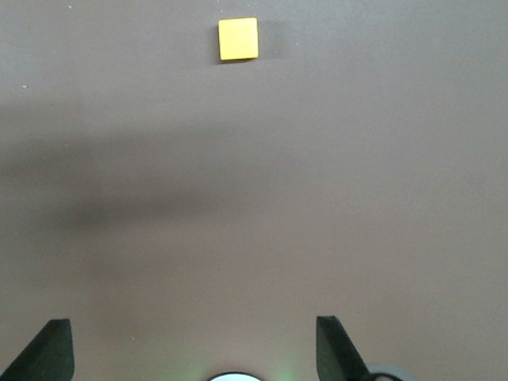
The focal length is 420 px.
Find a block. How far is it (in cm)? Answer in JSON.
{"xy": [240, 40], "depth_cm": 55.0}
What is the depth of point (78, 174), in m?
0.644
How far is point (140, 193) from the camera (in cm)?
64.8
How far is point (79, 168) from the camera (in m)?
0.641
